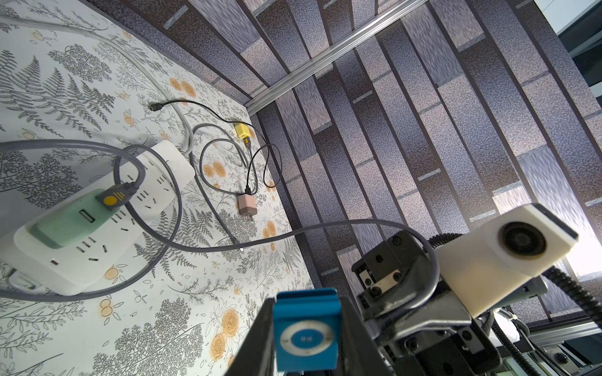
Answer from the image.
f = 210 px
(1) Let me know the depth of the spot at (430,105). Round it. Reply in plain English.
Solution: Relative to the camera, the spot at (430,105) sits at a depth of 27 in.
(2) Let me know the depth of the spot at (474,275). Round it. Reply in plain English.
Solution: Relative to the camera, the spot at (474,275) sits at a depth of 6 in.
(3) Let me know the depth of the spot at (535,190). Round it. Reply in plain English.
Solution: Relative to the camera, the spot at (535,190) sits at a depth of 24 in.
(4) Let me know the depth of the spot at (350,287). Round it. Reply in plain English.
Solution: Relative to the camera, the spot at (350,287) sits at a depth of 30 in.
